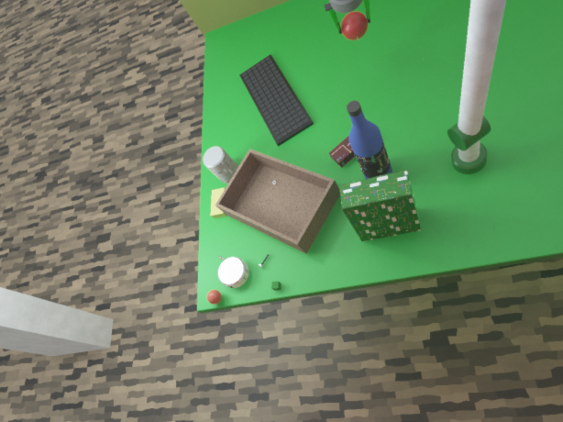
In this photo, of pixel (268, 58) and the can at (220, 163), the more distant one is pixel (268, 58).
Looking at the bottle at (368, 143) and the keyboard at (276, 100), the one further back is the keyboard.
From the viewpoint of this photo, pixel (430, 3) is 1.4 meters away.
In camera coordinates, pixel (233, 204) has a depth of 1.3 meters.
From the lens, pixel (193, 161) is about 2.5 meters away.
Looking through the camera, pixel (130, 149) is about 2.7 meters away.
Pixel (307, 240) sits 1.2 meters from the camera.
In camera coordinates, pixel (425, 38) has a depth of 1.3 meters.
